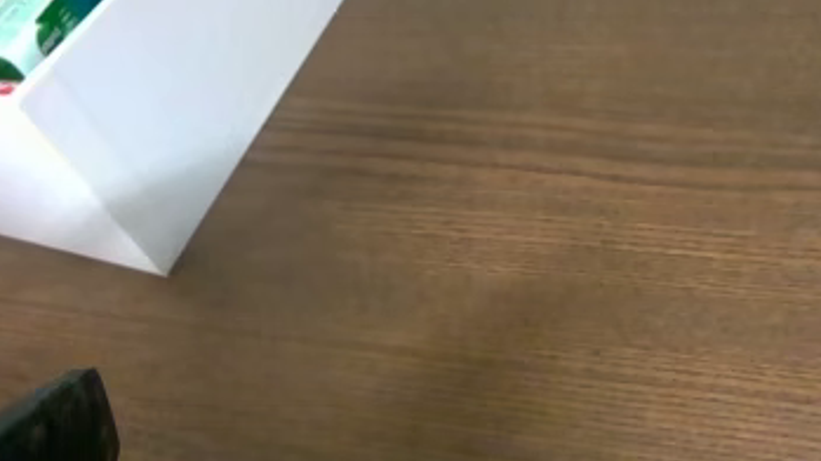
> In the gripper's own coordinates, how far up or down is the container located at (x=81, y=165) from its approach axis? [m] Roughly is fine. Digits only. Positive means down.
0.03
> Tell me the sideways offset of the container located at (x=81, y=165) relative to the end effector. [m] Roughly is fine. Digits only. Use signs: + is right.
-0.12
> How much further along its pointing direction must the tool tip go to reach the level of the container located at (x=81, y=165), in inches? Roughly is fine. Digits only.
5
